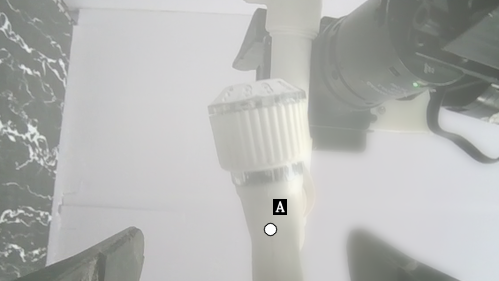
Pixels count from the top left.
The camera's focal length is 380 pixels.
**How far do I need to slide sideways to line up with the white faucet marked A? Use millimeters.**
right 10 millimetres

